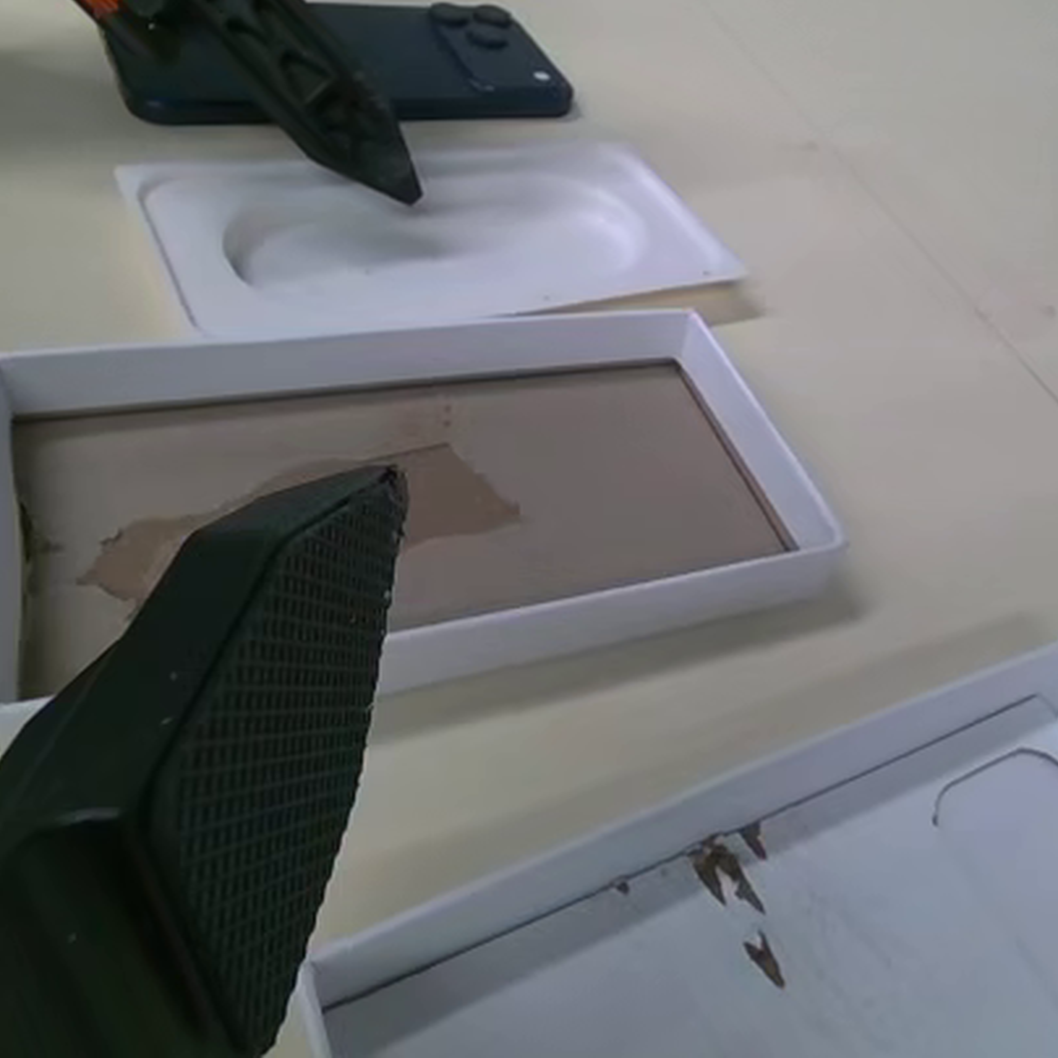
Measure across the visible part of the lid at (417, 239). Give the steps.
Actual span ≈ 16.7 cm
Endpoints: (159, 254), (702, 223)
Span in pixels = √((702 − 159)² + (254 − 223)²) = 544 px
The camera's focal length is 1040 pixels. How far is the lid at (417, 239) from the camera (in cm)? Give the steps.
Depth = focal length × actual span ÷ span in pixels = 1040 × 16.7 ÷ 544 = 31.9 cm
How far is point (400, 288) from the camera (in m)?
0.294
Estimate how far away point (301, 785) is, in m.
0.074
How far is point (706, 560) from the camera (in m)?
0.245
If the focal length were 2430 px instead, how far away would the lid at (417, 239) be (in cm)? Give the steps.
Depth = focal length × actual span ÷ span in pixels = 2430 × 16.7 ÷ 544 = 74.6 cm
